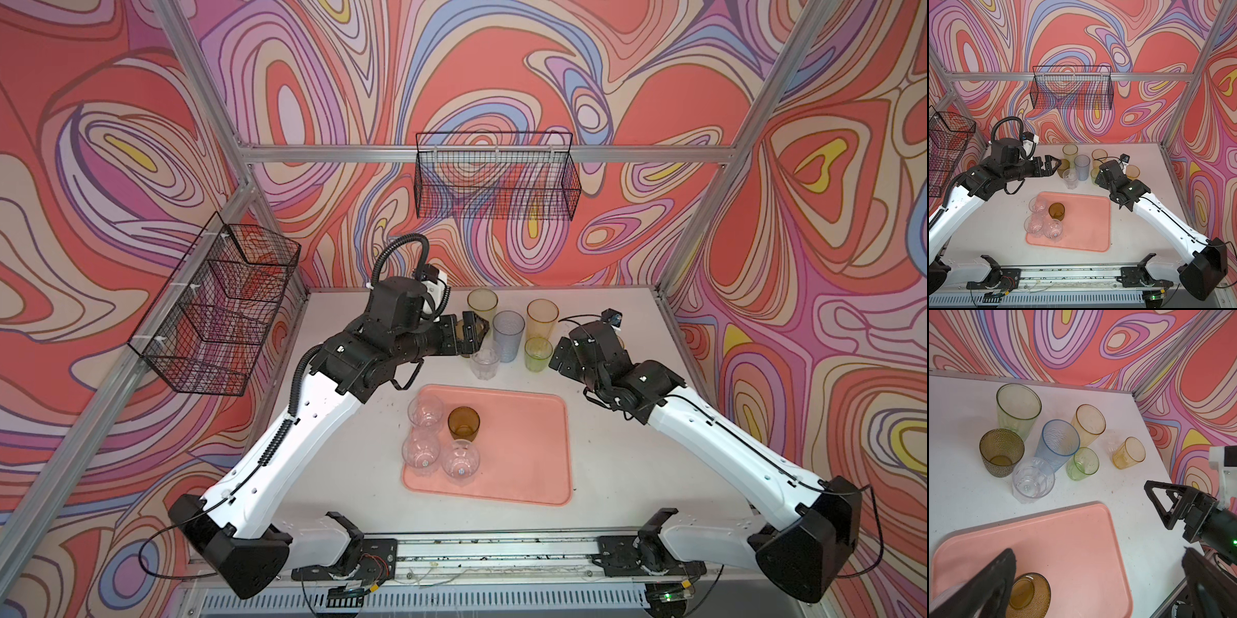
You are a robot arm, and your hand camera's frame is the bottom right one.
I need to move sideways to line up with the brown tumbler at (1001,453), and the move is 222mm to the left.
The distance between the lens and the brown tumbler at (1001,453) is 404mm.
